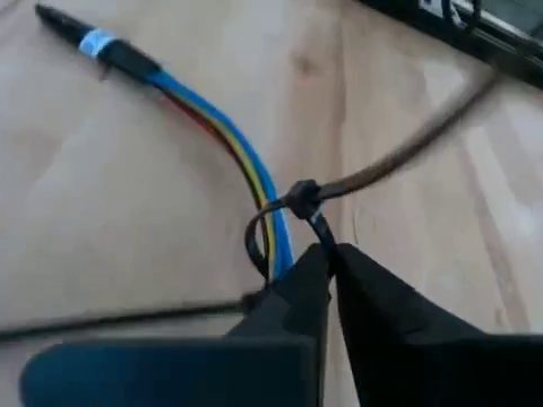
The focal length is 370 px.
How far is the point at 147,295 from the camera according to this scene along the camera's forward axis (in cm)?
12.9

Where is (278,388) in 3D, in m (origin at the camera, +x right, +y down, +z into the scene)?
(0.001, 0.018, 0.035)

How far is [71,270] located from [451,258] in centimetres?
17.8

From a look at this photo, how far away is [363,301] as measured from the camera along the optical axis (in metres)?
0.072

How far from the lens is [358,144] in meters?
0.228

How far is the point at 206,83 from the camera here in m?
0.213

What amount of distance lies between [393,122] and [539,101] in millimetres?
264

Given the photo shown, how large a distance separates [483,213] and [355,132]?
0.099 metres

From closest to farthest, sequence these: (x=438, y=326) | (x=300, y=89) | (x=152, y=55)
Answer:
(x=438, y=326) → (x=152, y=55) → (x=300, y=89)

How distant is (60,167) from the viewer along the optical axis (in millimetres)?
148

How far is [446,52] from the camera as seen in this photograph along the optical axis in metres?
0.386

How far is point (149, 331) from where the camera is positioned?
12.2 cm

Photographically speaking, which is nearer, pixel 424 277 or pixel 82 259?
pixel 82 259

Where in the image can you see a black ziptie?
[300, 198]

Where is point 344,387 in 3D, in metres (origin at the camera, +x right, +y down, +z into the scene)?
(0.027, 0.067, 0.131)

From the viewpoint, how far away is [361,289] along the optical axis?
0.075 metres

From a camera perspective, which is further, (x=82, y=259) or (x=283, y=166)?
(x=283, y=166)

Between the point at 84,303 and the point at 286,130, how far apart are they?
5.38 inches
